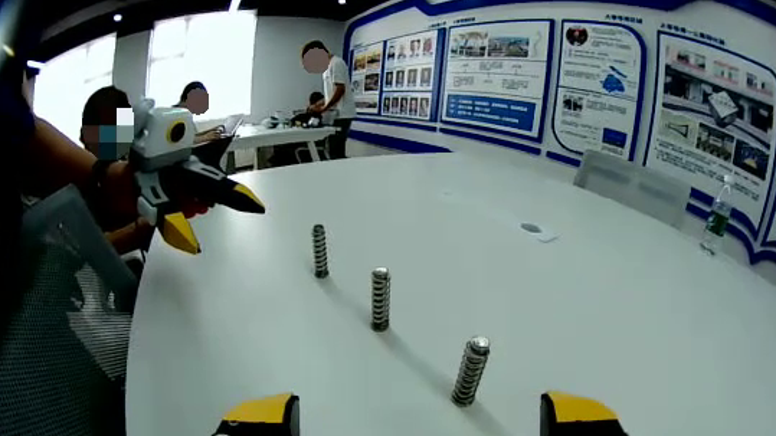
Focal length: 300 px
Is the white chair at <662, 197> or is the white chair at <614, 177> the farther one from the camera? the white chair at <614, 177>
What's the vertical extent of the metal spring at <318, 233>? 52 mm
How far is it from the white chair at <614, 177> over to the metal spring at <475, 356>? 992 mm
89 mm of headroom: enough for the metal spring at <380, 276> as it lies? yes
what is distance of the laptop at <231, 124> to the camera 2111 mm
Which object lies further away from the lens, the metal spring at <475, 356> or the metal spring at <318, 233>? the metal spring at <318, 233>
